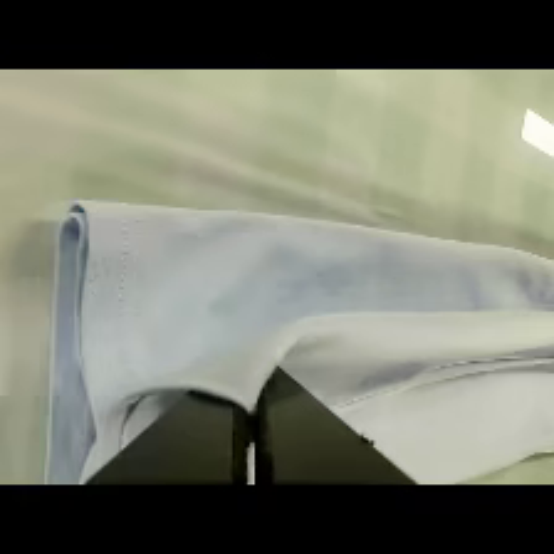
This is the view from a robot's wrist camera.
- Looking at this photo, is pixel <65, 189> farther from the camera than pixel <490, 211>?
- no
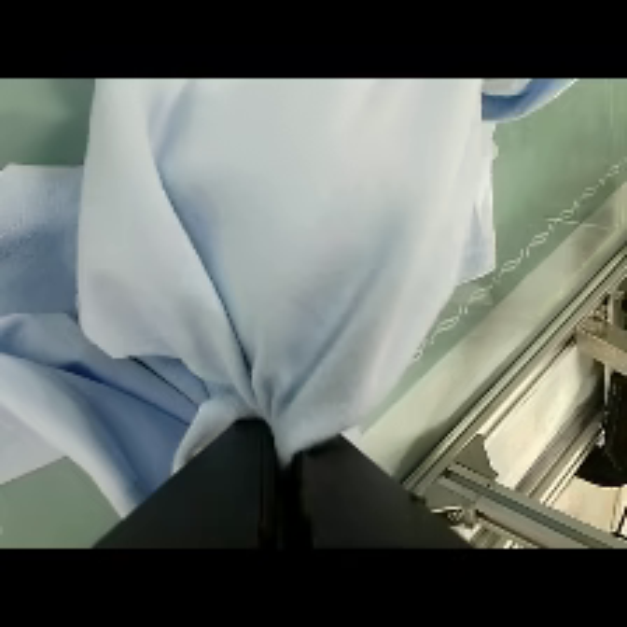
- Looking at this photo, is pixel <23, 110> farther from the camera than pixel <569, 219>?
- no
